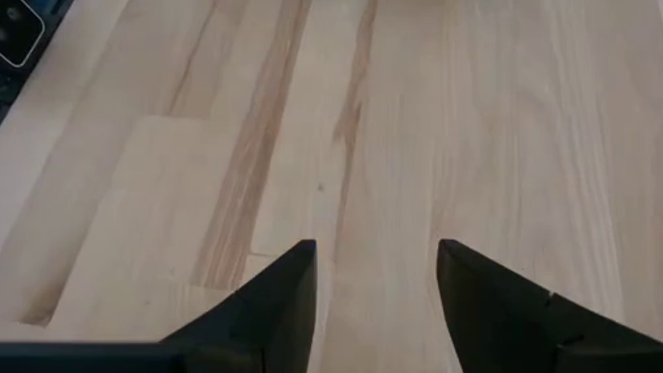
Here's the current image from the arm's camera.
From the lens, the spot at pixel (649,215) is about 21.6 cm away.
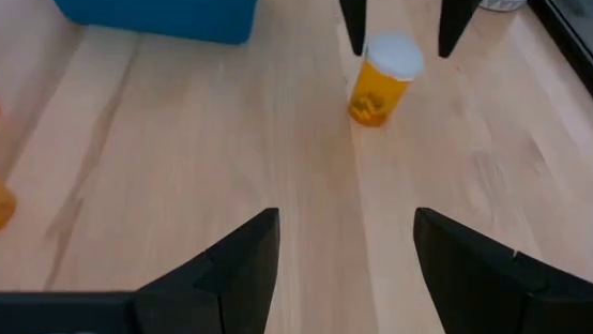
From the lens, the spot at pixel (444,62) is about 36.9 cm away.
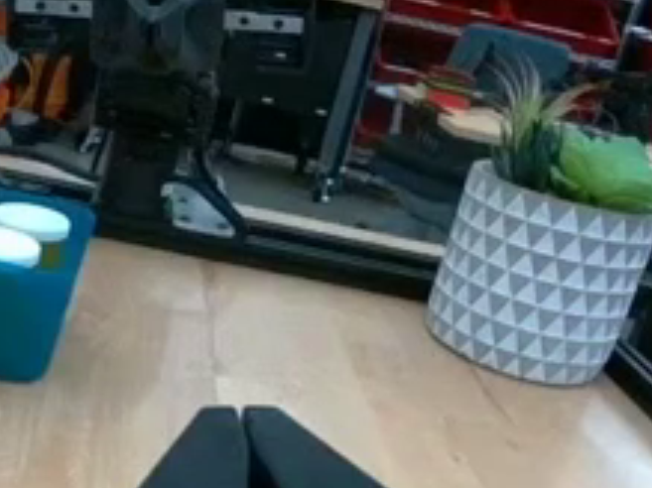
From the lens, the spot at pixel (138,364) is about 54.1 cm away.
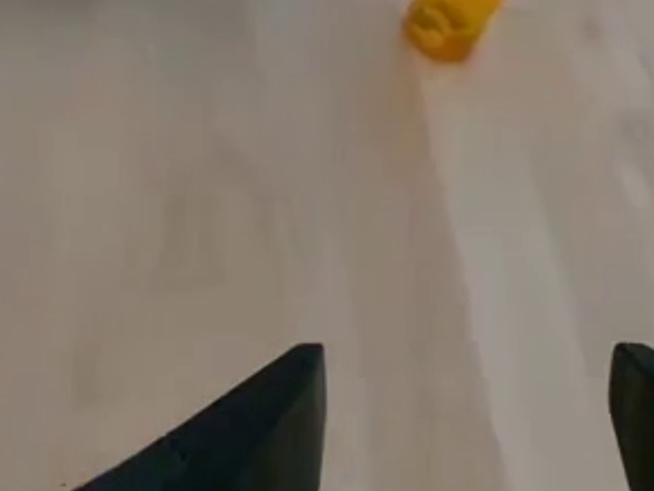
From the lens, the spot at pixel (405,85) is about 33.5 cm away.
